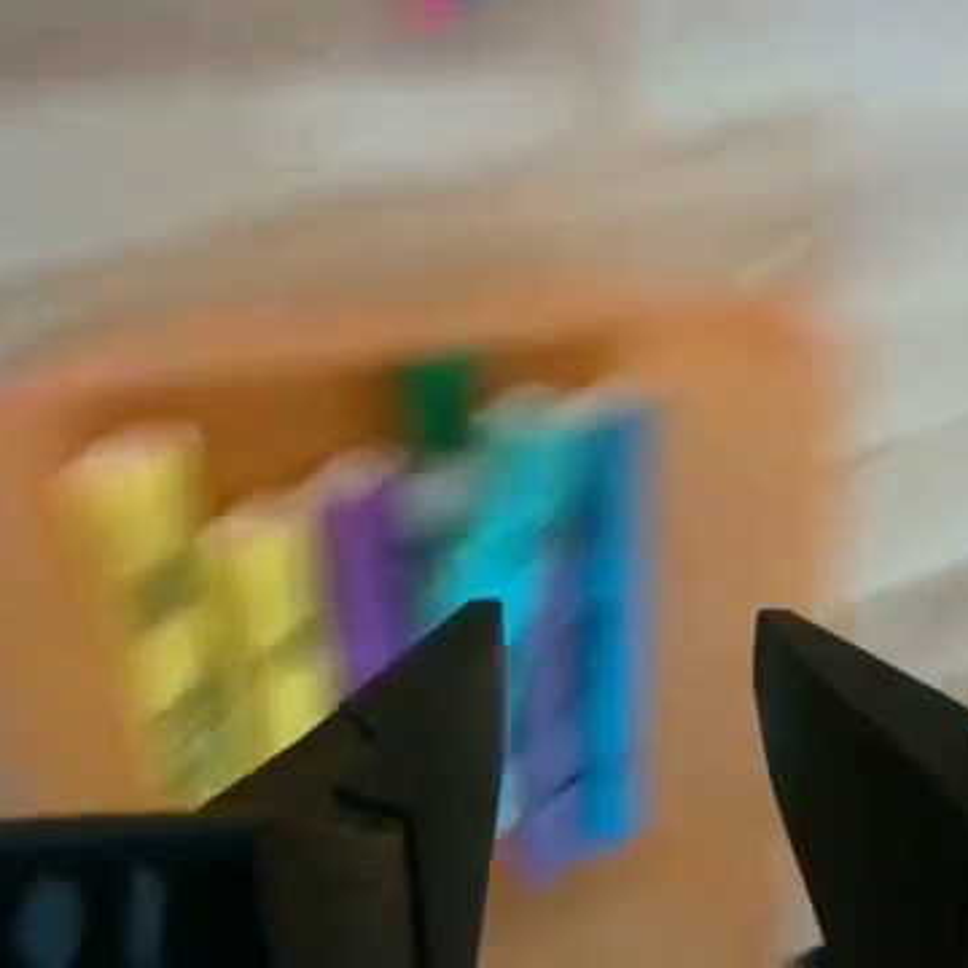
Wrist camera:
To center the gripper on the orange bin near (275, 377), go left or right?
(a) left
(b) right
(a)
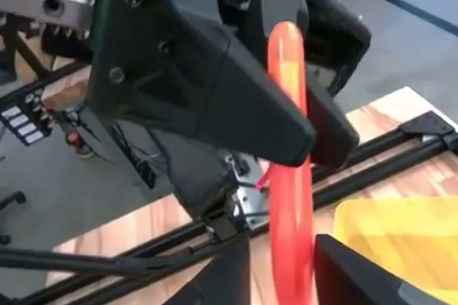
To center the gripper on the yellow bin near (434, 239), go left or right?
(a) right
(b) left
(a)
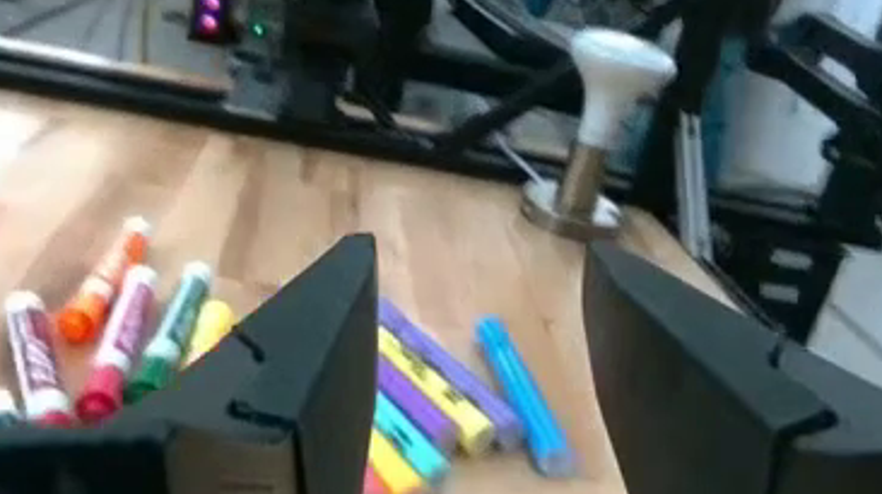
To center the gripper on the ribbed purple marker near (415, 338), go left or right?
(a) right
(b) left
(b)
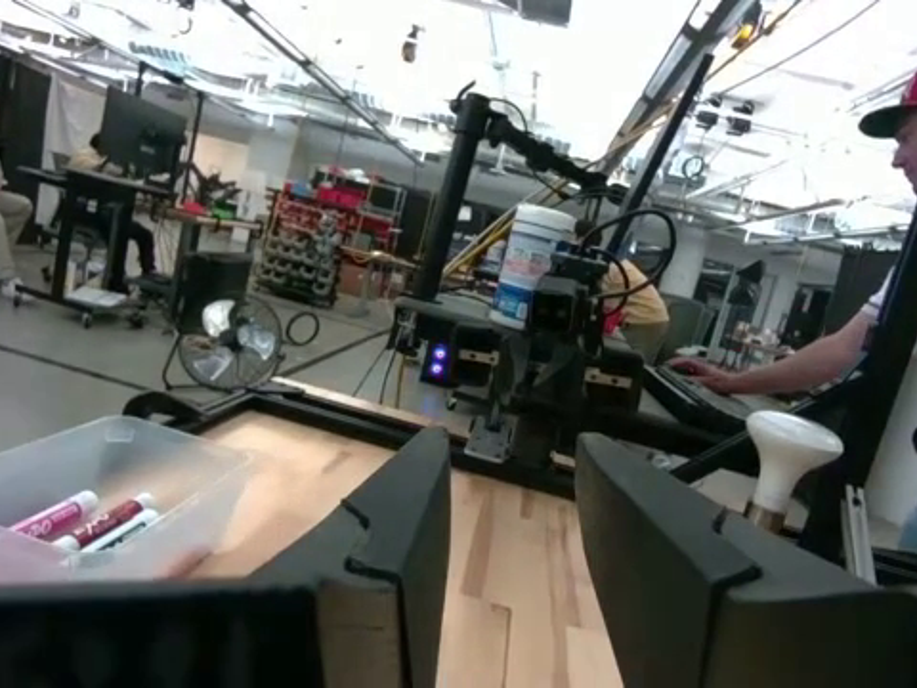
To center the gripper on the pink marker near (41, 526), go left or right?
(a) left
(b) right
(a)
